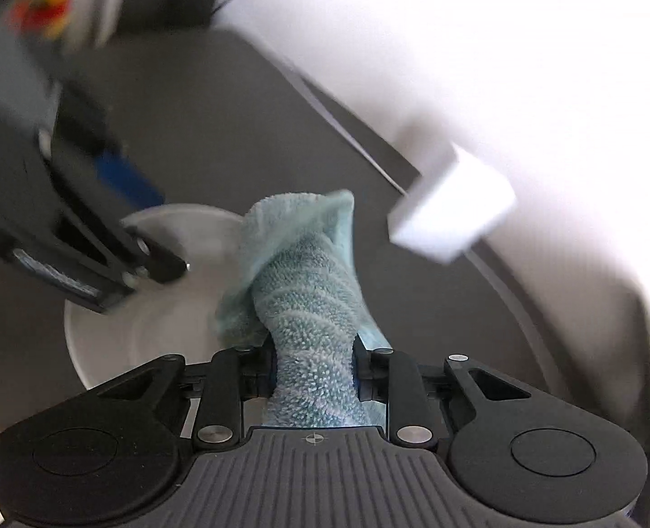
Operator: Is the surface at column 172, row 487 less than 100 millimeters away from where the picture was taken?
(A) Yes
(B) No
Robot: A
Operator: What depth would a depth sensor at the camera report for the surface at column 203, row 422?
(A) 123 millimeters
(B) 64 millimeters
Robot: B
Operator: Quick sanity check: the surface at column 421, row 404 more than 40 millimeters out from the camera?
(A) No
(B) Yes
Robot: B
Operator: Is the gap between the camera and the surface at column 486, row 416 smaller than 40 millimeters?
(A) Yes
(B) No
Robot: B
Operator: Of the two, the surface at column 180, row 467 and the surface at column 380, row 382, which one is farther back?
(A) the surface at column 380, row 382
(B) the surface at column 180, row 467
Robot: A
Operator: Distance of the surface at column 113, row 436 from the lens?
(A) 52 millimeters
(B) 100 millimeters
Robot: A
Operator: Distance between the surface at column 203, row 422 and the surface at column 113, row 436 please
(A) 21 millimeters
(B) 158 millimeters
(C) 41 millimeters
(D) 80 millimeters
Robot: A
